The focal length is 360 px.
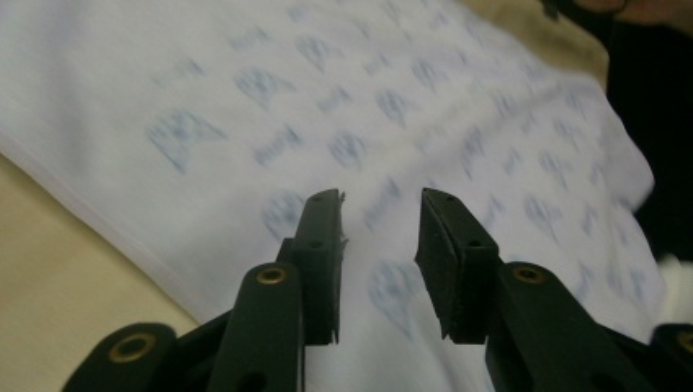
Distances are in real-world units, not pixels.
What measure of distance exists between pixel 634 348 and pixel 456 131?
18.8cm

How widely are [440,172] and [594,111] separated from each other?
219 mm

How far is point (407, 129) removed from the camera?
21.6cm

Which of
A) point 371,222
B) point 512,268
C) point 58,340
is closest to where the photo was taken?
point 512,268

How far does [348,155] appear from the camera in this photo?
0.189 meters

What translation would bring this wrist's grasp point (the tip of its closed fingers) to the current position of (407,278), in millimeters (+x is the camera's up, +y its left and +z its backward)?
(-30, -18, -49)

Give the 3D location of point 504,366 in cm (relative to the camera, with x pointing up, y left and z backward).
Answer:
(-3.2, -3.0, -6.6)

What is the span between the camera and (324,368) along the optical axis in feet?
0.428

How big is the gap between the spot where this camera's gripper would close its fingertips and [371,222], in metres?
0.058

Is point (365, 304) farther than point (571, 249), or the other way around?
point (571, 249)

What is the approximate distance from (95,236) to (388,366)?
123mm

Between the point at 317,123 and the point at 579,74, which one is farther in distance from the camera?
the point at 579,74

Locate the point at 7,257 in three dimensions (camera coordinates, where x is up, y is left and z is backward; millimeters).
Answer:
(-20, 113, -117)

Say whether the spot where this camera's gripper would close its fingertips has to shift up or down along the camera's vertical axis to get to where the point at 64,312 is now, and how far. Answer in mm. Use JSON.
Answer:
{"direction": "down", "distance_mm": 31}

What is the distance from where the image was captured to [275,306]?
62mm

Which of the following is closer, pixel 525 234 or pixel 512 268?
pixel 512 268

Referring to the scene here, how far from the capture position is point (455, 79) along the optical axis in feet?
0.881

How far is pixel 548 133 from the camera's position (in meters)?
0.282

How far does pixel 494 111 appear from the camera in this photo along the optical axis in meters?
0.264

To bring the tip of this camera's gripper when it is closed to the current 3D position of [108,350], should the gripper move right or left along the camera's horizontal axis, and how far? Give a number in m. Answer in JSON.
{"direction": "left", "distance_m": 0.047}

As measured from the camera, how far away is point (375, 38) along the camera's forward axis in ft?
0.835

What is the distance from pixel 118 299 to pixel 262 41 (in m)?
0.160

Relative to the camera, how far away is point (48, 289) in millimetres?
117

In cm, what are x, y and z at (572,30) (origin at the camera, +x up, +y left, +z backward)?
(20.5, -27.9, -43.4)

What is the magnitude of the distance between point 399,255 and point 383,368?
5.0 centimetres

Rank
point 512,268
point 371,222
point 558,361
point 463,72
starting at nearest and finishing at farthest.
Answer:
point 558,361, point 512,268, point 371,222, point 463,72

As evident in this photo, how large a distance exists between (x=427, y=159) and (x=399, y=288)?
0.272 feet
